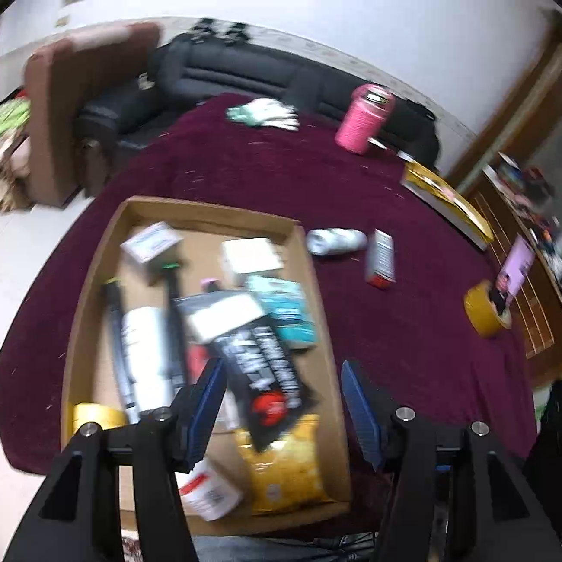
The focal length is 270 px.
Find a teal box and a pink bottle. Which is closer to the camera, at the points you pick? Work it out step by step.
Teal box: at (282, 311), depth ≈ 24.0 cm
Pink bottle: at (364, 116), depth ≈ 51.2 cm
Compare the depths: 24.0 < 51.2
Answer: teal box
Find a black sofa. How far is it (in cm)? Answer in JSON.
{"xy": [221, 82], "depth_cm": 109.7}
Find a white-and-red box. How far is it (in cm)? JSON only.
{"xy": [381, 259], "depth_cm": 34.7}
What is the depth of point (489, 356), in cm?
37.2
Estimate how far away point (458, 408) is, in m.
0.287
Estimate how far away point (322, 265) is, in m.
0.338
